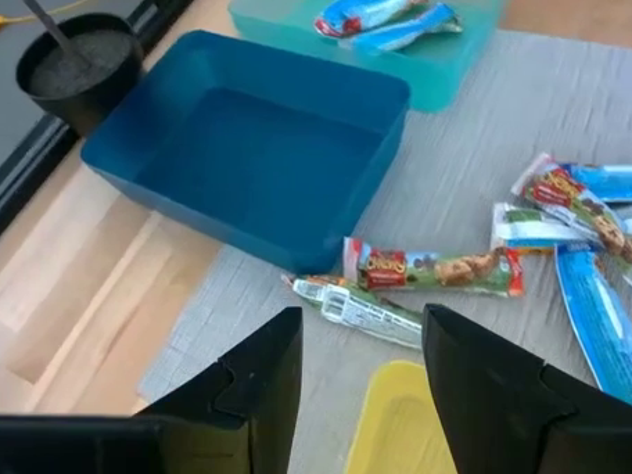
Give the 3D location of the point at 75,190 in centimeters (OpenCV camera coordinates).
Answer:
(-25.9, -5.0, 47.6)

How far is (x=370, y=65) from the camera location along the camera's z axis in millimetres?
425

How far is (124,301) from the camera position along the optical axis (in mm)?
402

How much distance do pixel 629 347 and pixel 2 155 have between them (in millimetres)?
2276

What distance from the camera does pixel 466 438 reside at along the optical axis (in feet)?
0.261

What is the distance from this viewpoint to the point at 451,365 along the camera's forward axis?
0.280 feet

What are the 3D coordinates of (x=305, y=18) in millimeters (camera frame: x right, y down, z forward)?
(-13, -268, 555)

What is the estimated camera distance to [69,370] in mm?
376

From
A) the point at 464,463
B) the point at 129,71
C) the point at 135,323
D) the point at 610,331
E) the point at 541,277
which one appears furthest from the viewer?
the point at 129,71

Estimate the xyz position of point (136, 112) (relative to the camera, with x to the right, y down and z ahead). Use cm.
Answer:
(-18.0, -12.4, 44.7)

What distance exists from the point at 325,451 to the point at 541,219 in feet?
0.798

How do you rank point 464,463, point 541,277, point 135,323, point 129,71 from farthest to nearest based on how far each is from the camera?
point 129,71 → point 135,323 → point 541,277 → point 464,463

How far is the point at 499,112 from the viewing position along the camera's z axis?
1.449 ft

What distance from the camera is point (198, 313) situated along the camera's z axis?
38.4 cm

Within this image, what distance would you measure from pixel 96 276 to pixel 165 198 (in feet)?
0.386

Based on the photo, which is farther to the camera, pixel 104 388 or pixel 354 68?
pixel 354 68

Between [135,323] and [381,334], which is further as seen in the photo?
[135,323]

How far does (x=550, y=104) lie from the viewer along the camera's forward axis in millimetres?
437

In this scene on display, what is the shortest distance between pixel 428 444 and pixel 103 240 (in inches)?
13.65

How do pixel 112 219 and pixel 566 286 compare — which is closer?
pixel 566 286

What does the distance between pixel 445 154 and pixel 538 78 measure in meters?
0.133

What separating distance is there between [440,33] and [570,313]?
13.13 inches

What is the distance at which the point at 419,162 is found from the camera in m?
0.426
